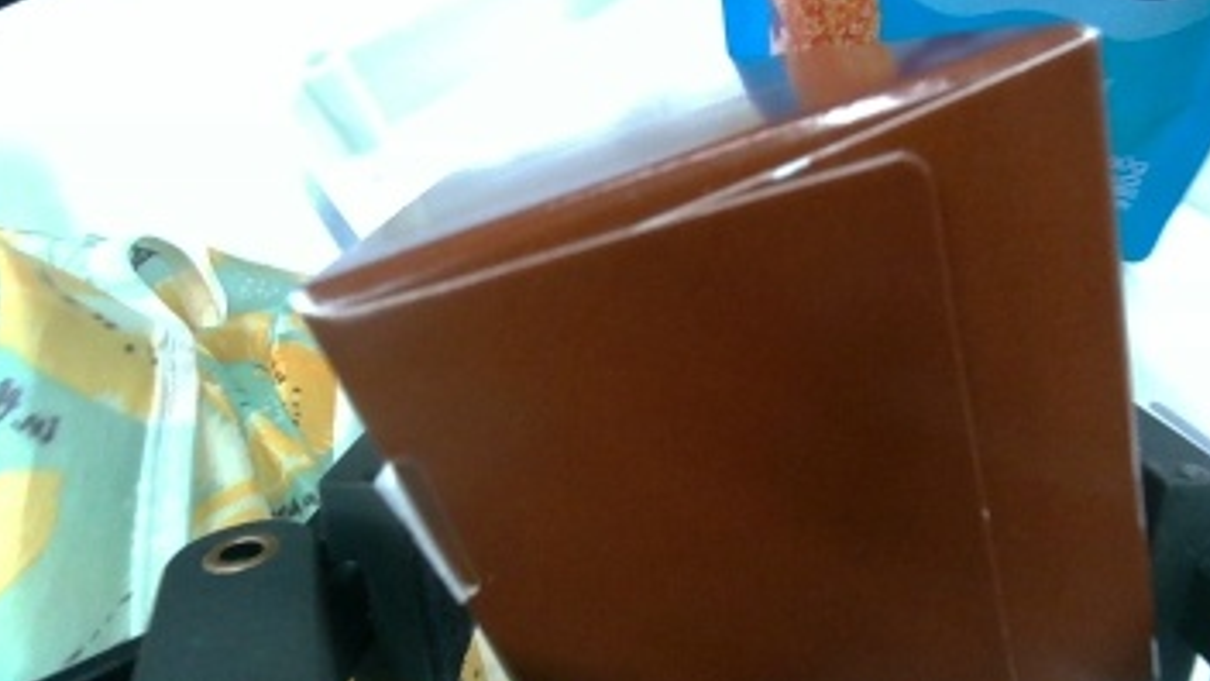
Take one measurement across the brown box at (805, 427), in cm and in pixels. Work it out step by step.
Real span ≈ 6.2 cm
Opposite edges: (398, 473), (1129, 392)
Span in the image = √((1129 − 398)² + (473 − 392)²) = 735 px
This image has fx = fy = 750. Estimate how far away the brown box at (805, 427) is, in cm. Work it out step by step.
Distance = focal length × real span / span in the image = 750 × 6.2 / 735 = 6.3 cm
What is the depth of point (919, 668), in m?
0.071
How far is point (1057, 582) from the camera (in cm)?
7.0
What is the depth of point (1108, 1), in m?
0.148
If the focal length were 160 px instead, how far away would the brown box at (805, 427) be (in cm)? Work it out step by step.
Distance = focal length × real span / span in the image = 160 × 6.2 / 735 = 1.3 cm
